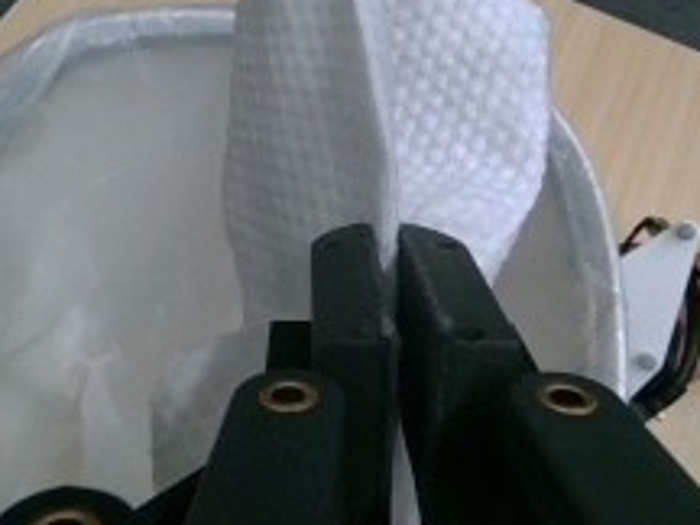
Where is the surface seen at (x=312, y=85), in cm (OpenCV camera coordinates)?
(-0.7, -3.4, 13.3)

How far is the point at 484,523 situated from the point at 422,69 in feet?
0.320

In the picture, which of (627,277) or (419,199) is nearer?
(419,199)

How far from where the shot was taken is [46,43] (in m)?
0.218

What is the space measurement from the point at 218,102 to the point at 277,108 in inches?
4.79

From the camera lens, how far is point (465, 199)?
14.7 cm

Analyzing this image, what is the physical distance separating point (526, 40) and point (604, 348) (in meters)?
0.094

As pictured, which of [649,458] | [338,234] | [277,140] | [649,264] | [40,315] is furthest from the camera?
[649,264]

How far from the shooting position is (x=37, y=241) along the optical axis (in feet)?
0.796

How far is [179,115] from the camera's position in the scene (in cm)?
25.7

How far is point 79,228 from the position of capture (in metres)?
0.270

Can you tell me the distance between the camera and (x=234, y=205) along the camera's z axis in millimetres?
161

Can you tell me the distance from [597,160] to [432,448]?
0.465 metres

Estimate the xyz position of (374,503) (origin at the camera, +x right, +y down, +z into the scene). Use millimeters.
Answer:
(3, 28, 84)

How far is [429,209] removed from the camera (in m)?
0.144

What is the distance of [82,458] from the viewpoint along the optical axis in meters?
0.267

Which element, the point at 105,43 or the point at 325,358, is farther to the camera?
the point at 105,43
